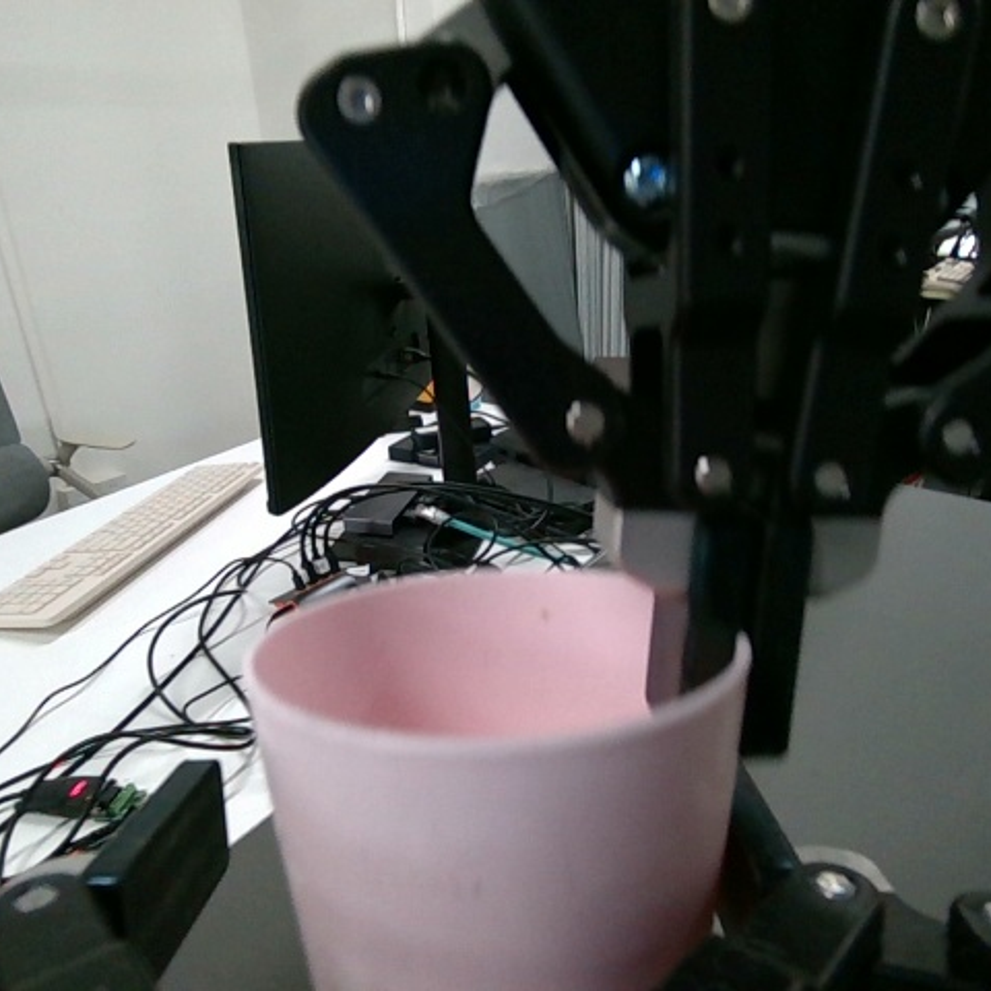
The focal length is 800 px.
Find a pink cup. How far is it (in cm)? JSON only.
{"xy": [494, 824], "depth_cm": 9.8}
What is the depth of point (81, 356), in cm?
209.6
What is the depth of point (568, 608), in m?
0.162
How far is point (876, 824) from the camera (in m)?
0.570
